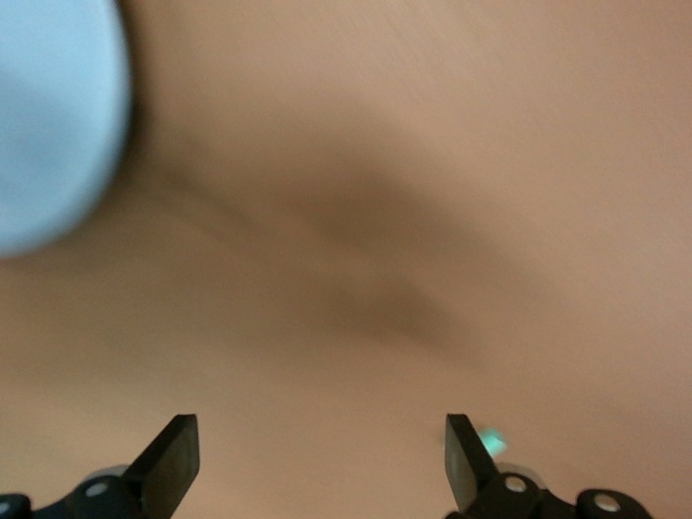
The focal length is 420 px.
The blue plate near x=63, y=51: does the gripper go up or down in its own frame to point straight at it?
up
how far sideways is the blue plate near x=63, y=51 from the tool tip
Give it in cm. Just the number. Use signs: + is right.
-12.0
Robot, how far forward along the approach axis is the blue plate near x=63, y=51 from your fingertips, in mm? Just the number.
38
